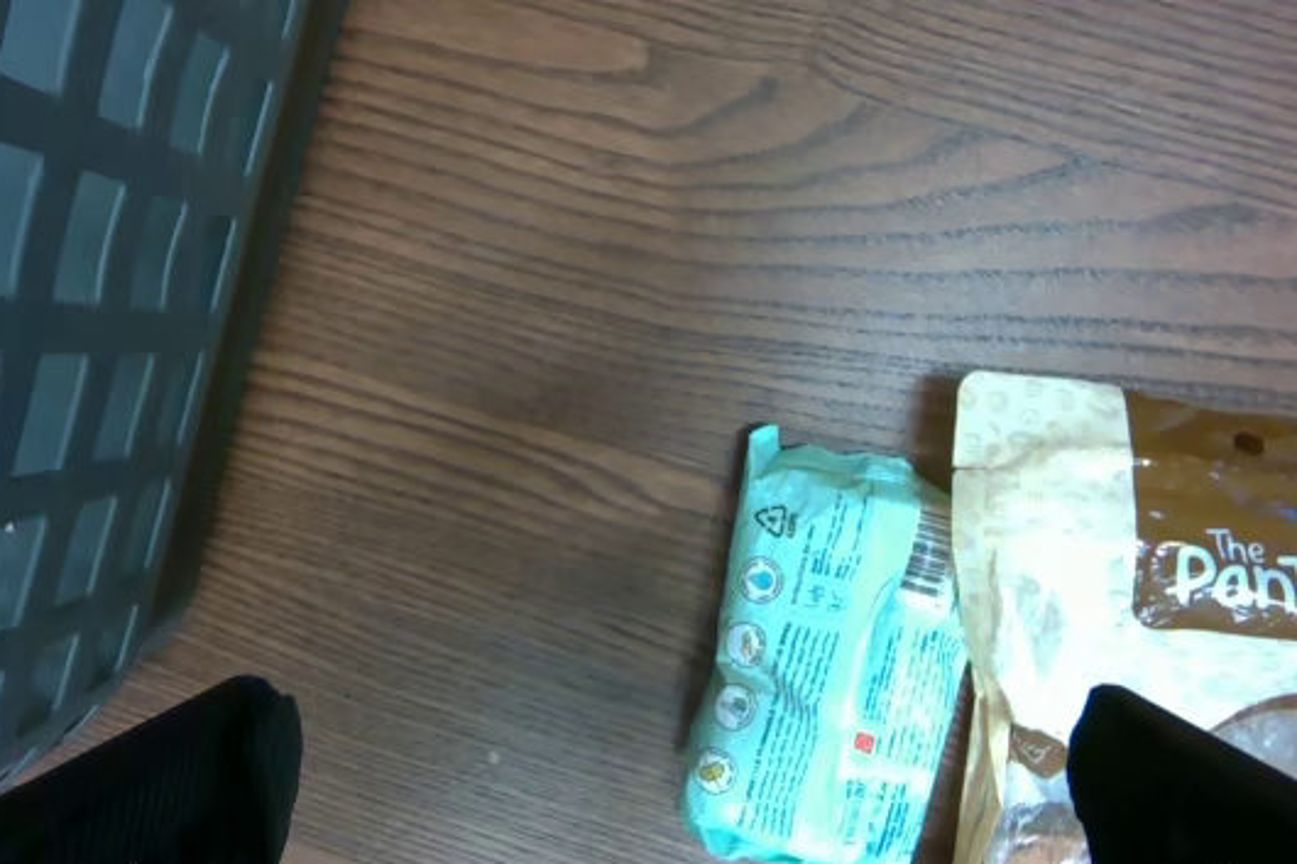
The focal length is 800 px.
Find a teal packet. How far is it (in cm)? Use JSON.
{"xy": [825, 713], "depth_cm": 22.6}
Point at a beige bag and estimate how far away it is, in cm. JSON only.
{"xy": [1205, 551], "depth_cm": 19.8}
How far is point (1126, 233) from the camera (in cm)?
23.7
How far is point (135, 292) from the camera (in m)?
0.174
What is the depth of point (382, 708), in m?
0.265
